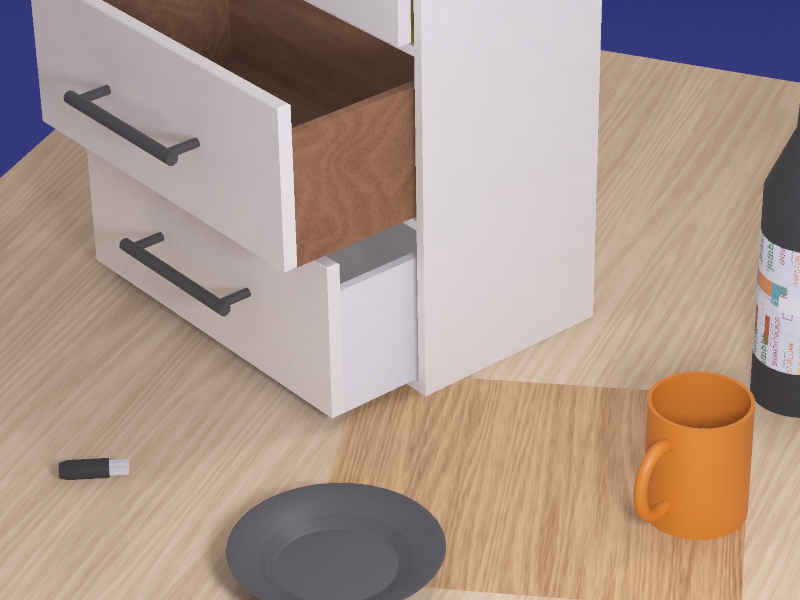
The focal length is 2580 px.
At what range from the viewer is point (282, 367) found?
6.740 feet

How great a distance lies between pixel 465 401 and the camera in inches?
81.05

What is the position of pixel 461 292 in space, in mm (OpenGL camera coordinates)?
(49, 6, -2044)

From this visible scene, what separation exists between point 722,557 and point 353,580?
0.885ft

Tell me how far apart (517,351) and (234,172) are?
0.32 metres

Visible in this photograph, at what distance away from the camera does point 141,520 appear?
1930mm

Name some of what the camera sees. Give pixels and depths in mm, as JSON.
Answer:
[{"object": "mug", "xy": [696, 456], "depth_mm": 1859}, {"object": "plate", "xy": [336, 545], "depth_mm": 1891}]

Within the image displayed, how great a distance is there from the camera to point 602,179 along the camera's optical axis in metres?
2.37

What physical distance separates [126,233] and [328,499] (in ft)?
1.23

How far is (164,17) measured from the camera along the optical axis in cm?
216.6

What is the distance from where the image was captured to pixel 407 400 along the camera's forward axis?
206.1 centimetres

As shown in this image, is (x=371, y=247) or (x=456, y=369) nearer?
(x=456, y=369)

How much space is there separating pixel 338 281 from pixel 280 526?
19.6 cm

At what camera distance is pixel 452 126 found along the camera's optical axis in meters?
1.96

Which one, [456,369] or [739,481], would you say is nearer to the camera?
[739,481]

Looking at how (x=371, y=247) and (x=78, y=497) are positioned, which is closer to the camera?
(x=78, y=497)

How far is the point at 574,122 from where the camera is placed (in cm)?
205.1

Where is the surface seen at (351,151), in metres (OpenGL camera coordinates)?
(-0.036, 0.111, -1.921)
